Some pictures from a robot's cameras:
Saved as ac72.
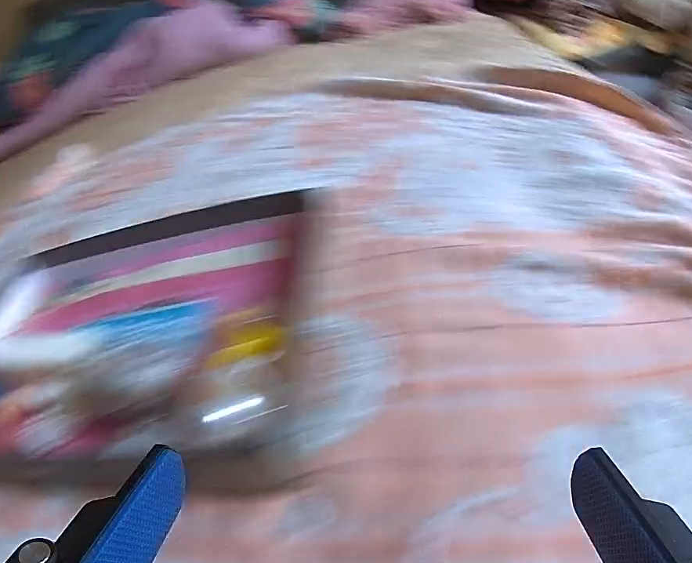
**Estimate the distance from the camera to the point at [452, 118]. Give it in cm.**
54.9cm

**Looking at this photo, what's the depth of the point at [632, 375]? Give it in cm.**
20.1cm

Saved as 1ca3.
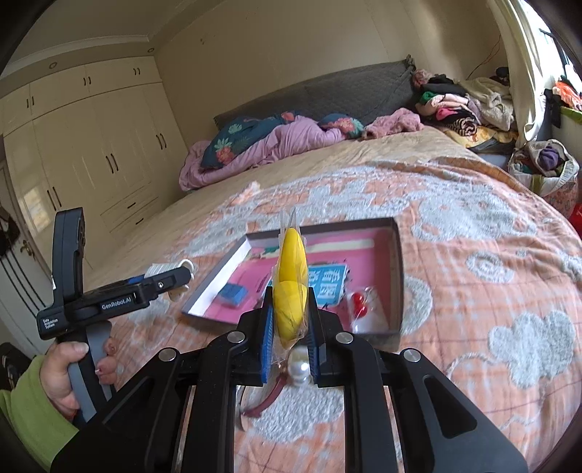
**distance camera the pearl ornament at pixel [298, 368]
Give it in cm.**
18.7cm

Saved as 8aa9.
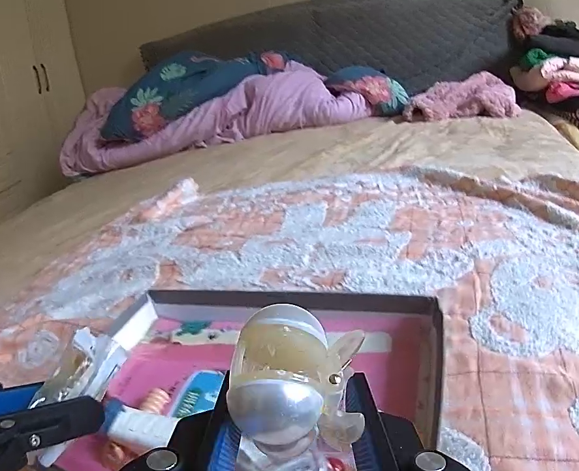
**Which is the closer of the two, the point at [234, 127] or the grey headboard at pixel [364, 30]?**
The point at [234, 127]

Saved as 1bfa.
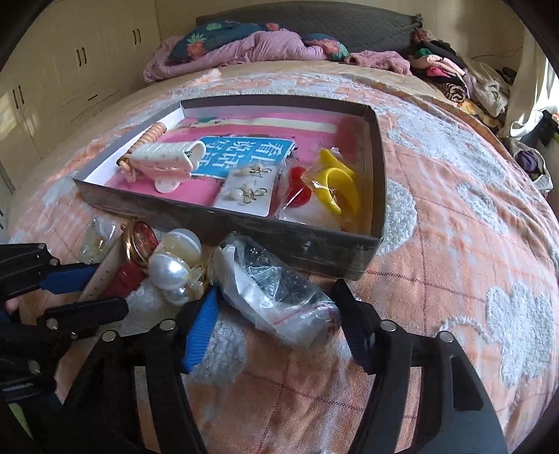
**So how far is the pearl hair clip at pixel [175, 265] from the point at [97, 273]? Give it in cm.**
6.1cm

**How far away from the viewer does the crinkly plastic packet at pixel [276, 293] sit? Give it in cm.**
9.6cm

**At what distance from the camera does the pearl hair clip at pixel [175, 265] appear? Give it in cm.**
9.5cm

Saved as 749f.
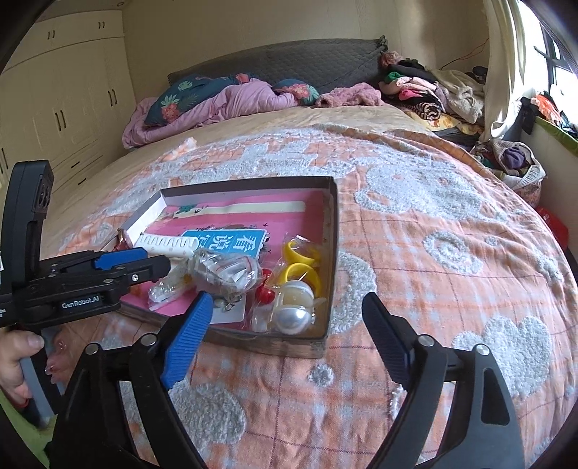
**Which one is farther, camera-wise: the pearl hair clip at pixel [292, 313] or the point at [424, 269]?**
The point at [424, 269]

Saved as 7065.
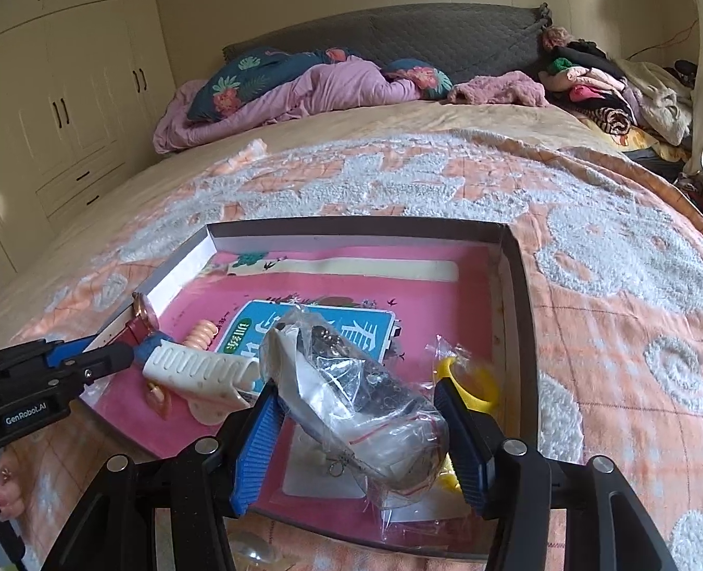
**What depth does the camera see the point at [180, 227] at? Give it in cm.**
43.5cm

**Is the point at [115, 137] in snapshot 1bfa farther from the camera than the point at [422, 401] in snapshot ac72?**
Yes

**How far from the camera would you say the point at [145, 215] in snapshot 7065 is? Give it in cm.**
55.4cm

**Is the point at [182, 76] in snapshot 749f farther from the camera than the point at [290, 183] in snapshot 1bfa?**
Yes

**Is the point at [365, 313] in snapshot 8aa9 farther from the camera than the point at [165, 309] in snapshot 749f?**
Yes

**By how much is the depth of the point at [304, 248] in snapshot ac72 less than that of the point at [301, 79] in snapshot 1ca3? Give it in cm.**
148.1cm

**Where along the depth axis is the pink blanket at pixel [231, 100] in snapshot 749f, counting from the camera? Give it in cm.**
122.6cm

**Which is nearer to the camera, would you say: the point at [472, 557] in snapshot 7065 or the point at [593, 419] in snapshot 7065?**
The point at [472, 557] in snapshot 7065

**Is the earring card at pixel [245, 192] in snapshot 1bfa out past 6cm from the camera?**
Yes

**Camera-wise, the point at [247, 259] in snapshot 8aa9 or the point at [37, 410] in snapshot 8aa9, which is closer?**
The point at [37, 410] in snapshot 8aa9

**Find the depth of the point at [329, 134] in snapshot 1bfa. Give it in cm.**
23.6cm

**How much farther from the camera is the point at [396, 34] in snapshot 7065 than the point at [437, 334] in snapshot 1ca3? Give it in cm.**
126.1cm

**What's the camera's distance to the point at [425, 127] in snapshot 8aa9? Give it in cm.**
119.2cm

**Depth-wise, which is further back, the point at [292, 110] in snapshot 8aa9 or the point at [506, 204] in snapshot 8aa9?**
The point at [292, 110] in snapshot 8aa9

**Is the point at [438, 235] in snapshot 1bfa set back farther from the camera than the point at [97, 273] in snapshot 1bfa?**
Yes

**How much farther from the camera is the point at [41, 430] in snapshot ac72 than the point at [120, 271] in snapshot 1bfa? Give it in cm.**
15.4cm

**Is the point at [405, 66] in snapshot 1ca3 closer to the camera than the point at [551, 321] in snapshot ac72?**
No

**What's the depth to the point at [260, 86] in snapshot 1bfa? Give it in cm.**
44.6cm

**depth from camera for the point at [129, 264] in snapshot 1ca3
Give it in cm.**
72.4cm

